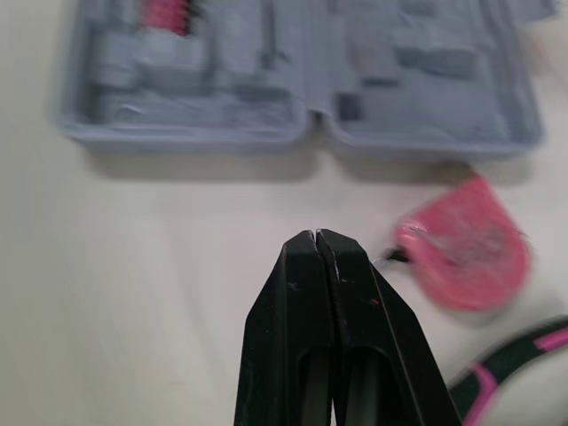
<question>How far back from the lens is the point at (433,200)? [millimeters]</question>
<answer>183 millimeters.</answer>
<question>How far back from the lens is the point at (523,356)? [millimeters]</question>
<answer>157 millimeters.</answer>
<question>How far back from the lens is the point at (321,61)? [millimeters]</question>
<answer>195 millimeters.</answer>
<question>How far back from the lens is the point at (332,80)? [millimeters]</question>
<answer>193 millimeters.</answer>
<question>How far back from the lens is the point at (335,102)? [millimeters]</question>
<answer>189 millimeters.</answer>
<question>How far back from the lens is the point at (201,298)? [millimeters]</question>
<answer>157 millimeters.</answer>
